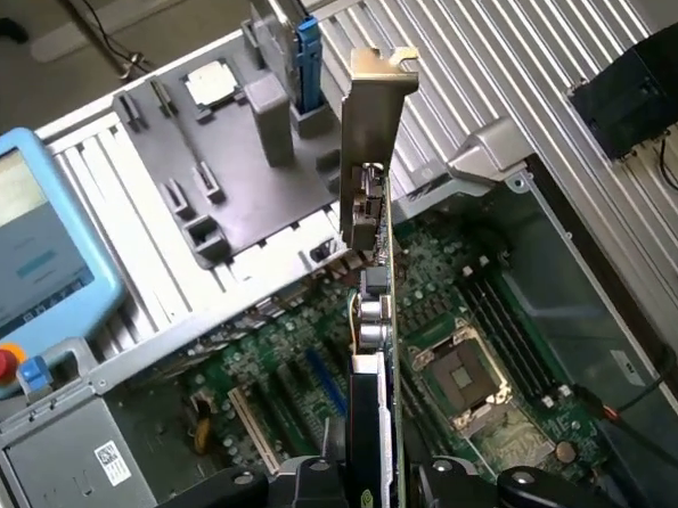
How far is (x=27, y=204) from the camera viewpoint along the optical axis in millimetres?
439

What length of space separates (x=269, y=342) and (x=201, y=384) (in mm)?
76

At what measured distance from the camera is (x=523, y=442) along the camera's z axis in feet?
1.41

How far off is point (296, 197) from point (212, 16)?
4.116 ft

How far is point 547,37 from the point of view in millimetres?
530

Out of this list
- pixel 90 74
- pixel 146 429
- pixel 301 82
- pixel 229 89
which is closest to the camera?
pixel 146 429

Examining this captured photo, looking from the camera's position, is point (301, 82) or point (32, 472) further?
point (301, 82)

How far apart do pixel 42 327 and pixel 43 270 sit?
5.6 cm

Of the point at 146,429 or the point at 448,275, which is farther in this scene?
the point at 448,275

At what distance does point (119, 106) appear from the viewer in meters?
0.48

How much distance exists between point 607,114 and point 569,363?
26.3cm

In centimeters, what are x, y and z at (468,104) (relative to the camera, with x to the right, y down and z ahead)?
(14.8, -17.1, 51.3)

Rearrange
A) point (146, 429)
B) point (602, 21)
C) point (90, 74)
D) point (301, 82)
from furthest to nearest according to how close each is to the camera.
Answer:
1. point (90, 74)
2. point (602, 21)
3. point (301, 82)
4. point (146, 429)

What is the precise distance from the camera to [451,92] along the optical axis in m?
0.51

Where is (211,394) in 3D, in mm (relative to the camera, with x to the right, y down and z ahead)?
(-123, 135, 426)

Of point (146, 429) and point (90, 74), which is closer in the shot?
point (146, 429)

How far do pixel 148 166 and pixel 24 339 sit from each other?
8.09 inches

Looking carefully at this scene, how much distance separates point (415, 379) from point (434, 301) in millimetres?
80

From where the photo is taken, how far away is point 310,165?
0.49 metres

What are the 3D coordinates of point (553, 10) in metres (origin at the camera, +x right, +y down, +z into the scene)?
(0.256, -0.291, 0.537)

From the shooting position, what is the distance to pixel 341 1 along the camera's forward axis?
1.740ft

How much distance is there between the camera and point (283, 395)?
429mm

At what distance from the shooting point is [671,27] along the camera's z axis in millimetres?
418
